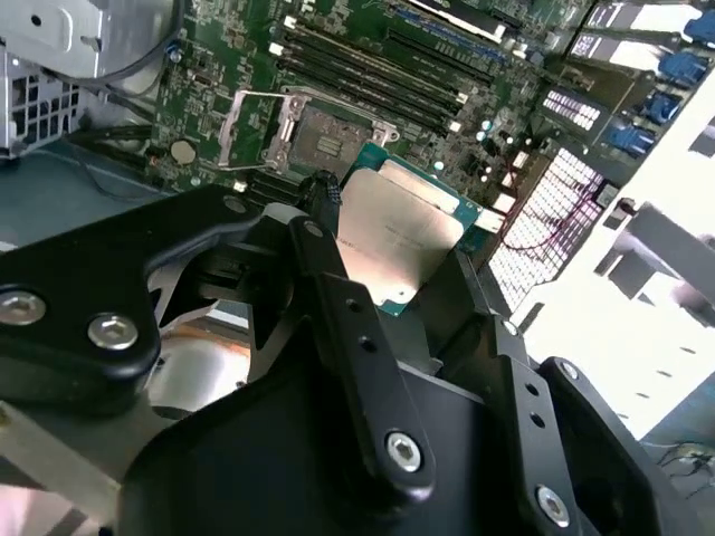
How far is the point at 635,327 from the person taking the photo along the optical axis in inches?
19.45

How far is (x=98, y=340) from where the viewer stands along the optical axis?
6.2 centimetres

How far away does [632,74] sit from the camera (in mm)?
250

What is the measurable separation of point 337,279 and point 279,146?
298mm

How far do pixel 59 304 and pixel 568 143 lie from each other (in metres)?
0.345

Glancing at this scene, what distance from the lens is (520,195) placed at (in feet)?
1.214

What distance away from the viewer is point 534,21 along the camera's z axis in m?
0.325

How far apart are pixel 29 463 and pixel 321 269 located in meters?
0.060

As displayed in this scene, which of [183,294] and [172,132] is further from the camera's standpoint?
[172,132]

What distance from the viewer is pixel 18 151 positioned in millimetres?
311

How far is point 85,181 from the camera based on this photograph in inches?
14.14

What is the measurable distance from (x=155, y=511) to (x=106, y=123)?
41.7 centimetres

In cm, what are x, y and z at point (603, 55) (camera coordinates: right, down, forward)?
(17.2, -14.5, 30.3)

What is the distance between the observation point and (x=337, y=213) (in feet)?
0.443

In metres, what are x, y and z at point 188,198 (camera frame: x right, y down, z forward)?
(-0.039, -0.015, 0.103)

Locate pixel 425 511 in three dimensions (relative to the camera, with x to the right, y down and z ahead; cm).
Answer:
(1.0, 3.6, 6.4)

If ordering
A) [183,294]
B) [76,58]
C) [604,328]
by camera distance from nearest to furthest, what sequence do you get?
[183,294] < [76,58] < [604,328]

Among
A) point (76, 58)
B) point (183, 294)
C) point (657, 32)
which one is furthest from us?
point (76, 58)

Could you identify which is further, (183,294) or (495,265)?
(495,265)

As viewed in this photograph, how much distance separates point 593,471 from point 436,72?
316 mm

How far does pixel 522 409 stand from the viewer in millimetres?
87

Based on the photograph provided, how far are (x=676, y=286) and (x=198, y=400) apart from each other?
1.661 feet

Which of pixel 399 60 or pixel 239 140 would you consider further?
pixel 239 140
